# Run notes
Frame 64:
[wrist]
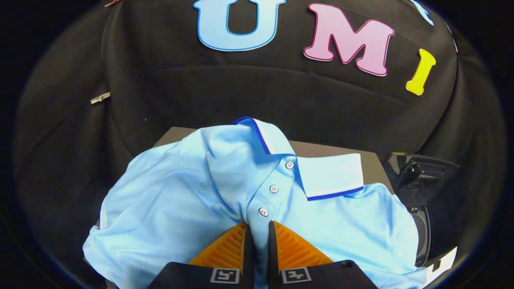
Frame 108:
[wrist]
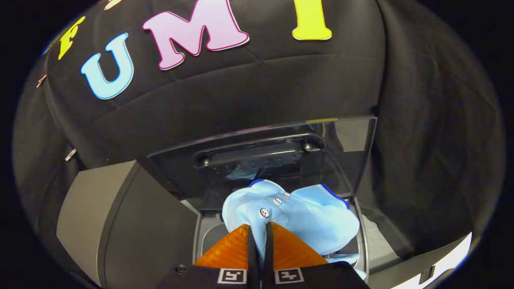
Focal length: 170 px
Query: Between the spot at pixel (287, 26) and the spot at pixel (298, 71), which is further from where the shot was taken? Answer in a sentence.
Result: That would be the spot at pixel (298, 71).
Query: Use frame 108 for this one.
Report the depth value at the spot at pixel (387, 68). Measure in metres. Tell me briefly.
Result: About 0.520 m.
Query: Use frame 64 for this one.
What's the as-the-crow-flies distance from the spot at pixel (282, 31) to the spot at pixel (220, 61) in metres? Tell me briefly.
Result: About 0.291 m, straight-line.
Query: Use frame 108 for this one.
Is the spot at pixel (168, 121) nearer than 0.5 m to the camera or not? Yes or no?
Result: no
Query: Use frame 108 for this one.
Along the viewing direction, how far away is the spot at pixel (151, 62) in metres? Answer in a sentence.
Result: I'd estimate 0.512 m.
